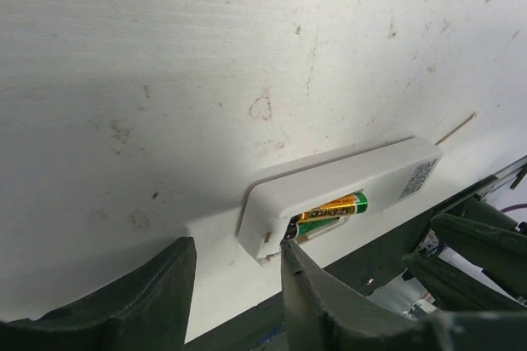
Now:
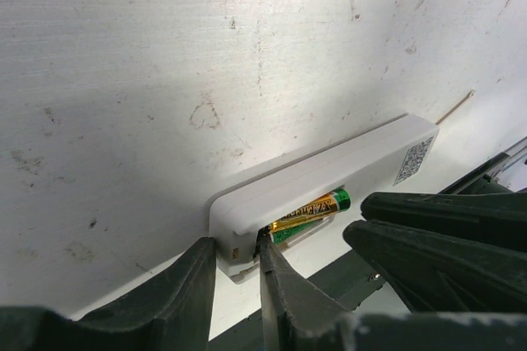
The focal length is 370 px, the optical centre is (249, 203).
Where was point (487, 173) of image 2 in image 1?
[477, 192]
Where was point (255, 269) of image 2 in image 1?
[279, 255]
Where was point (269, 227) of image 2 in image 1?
[298, 217]
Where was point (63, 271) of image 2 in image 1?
[123, 236]
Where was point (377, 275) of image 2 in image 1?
[370, 281]
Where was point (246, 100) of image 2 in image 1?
[295, 98]
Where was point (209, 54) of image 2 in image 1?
[275, 54]
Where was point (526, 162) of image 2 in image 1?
[512, 186]
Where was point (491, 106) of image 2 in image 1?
[489, 129]
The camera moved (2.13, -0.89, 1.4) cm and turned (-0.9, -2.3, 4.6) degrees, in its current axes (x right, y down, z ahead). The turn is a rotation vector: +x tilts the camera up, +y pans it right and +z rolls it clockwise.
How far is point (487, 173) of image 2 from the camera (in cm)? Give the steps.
Match in image 1: (477, 192)
Lens distortion: small
Corrected for the turn = (477, 192) rotated by (0.9, 2.3, -4.6) degrees = (496, 166)
Parallax in x = 496 - 487 = 9 px, too small to triangulate
Depth ≈ 45.0 cm
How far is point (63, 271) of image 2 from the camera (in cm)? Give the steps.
Match in image 1: (123, 236)
Lens distortion: small
Corrected for the turn = (123, 236) rotated by (0.9, 2.3, -4.6) degrees = (142, 239)
Parallax in x = 142 - 63 = 79 px
Pixels from centre = 142 - 249 = -107 px
Depth = (focal length * move right - pixels from centre * move ahead) / parallax = (370 * 2.13 - (-107) * 1.4) / 79 = (788.1 - (-149.8)) / 79 = 937.9 / 79 = 11.9 cm
